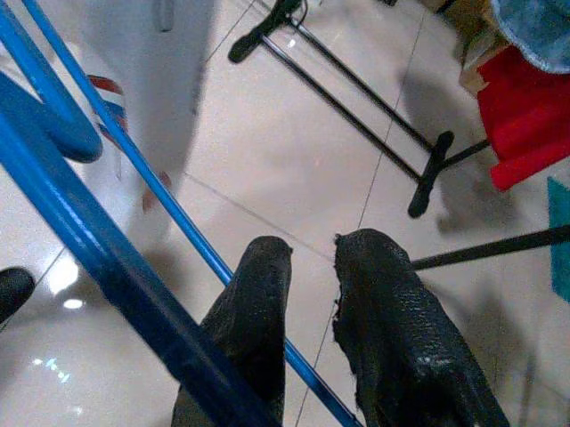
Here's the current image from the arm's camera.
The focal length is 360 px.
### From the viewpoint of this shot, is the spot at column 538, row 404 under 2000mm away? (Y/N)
Y

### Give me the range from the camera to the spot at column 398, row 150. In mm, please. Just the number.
1023

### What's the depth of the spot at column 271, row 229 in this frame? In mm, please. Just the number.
790

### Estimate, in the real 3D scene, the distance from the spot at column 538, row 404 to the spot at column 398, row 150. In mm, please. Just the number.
742

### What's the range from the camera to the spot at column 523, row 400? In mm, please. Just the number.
903

